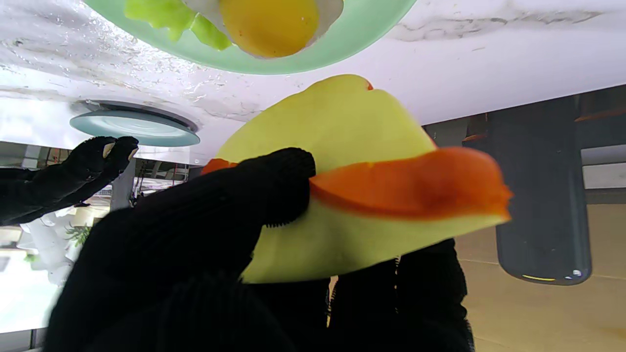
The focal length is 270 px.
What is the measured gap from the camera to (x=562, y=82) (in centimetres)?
25.9

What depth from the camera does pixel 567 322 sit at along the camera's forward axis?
0.30m

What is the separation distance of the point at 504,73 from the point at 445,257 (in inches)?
9.08

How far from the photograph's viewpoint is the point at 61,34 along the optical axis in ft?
0.71

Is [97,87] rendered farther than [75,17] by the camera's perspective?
Yes

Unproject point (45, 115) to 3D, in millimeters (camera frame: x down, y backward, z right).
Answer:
(-107, -418, -409)

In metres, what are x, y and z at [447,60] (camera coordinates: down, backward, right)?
(-0.106, -0.232, 0.127)

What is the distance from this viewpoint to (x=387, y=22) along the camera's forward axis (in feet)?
0.52

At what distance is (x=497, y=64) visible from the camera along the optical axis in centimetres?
23.3

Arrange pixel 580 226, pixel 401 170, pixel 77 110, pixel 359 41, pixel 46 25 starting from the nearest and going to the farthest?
pixel 401 170
pixel 359 41
pixel 46 25
pixel 580 226
pixel 77 110

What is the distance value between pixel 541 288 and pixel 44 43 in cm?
57.6

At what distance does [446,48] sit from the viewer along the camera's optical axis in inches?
8.44

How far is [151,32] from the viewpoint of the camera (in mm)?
174

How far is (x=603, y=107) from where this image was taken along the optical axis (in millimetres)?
273

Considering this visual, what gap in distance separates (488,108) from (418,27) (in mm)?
207

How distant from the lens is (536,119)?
1.033 ft

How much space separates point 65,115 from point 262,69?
15.74 inches

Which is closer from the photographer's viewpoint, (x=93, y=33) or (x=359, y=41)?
(x=359, y=41)

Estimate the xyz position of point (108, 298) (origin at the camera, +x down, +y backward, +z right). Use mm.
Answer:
(21, -48, -35)

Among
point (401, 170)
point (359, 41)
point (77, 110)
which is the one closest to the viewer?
point (401, 170)

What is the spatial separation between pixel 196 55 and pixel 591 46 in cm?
30.2

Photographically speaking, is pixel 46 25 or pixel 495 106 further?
pixel 495 106

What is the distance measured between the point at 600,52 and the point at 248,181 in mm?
304
